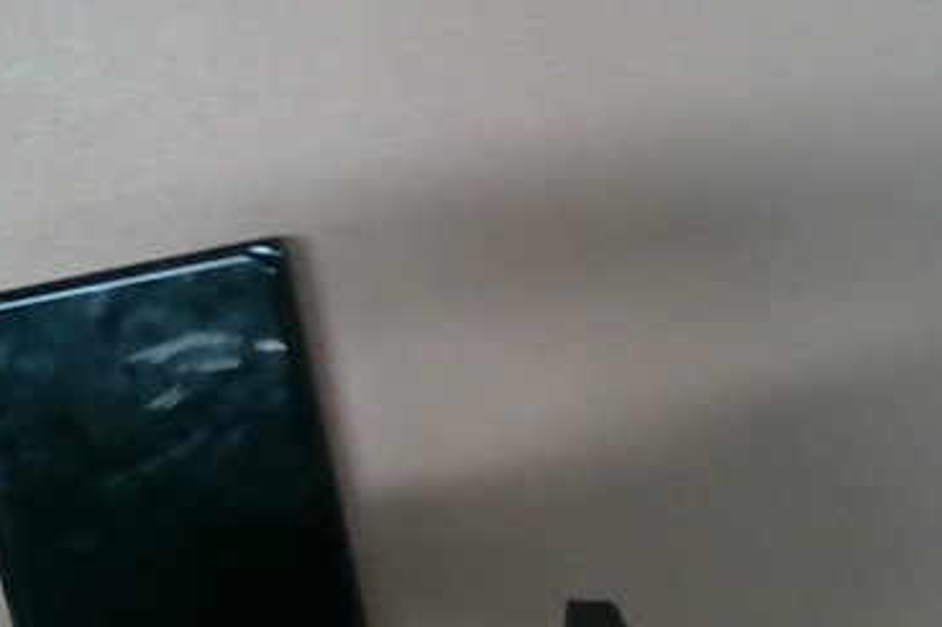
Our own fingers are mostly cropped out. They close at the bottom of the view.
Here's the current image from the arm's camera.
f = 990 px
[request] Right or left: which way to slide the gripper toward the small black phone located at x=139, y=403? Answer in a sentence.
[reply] To bring the tool in line with the small black phone located at x=139, y=403, nudge it left.
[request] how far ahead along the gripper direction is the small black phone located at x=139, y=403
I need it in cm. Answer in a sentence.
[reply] The forward distance from the fingertips along the approach axis to the small black phone located at x=139, y=403 is 3.9 centimeters.
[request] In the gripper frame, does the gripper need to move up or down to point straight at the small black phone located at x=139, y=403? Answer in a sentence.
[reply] For pointing at the small black phone located at x=139, y=403, the required vertical shift in gripper coordinates is up.
